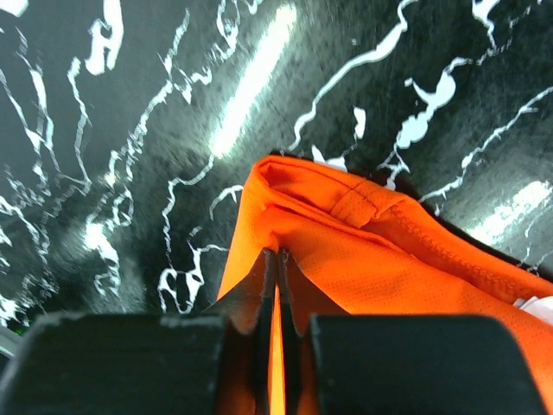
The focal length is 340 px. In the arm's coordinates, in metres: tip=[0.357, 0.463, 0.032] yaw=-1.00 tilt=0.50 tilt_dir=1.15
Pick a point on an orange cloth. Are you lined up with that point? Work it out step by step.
Orange cloth: at (359, 238)
Spot straight below the gripper: (287, 235)
Offset right in the image: about 0.035 m
Offset up in the image: about 0.011 m
Image right, in the arm's axes = (cos(yaw), sin(yaw)) = (cos(-1.00), sin(-1.00)) = (0.540, -0.841)
Image up, in the arm's axes = (-sin(yaw), cos(yaw)) = (0.841, 0.540)
Move = offset right * image right + offset up * image up = 0.035 * (0.540, -0.841) + 0.011 * (0.841, 0.540) = (0.028, -0.023) m
Target = tip + move = (0.357, 0.463) + (0.028, -0.023) = (0.385, 0.440) m
Distance to move = sqrt(0.028^2 + (-0.023)^2) = 0.036 m
Lined up (within 0.02 m)? 0.036 >= 0.02, so no
